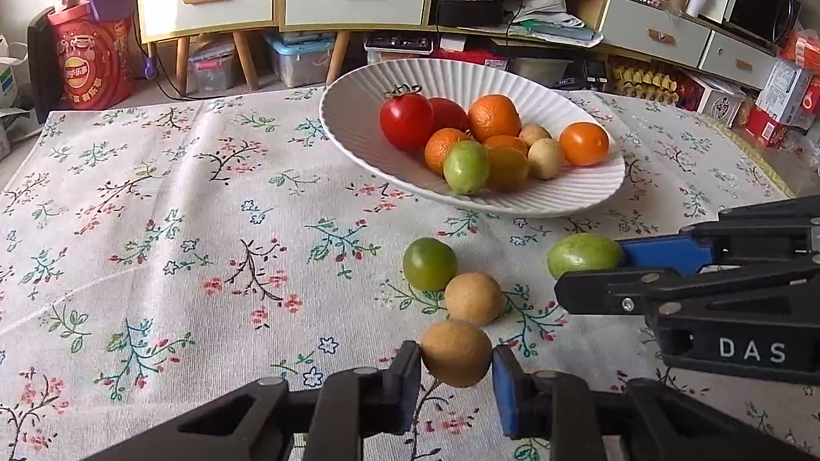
1. If the fingers spread to 5 cm, is the round green fruit at <429, 264> too wide for them?
(A) Yes
(B) No
B
2. what move in the camera's directions, left/right, up/down and forward/back, gets the white ribbed bowl at <364, 99> to where the round green fruit at <429, 264> is?
(A) left 5.3 cm, then down 11.6 cm, then back 8.3 cm
(B) right 5.3 cm, then up 11.6 cm, then back 8.3 cm
(C) left 5.3 cm, then up 11.6 cm, then back 8.3 cm
(D) right 5.3 cm, then down 11.6 cm, then back 8.3 cm
D
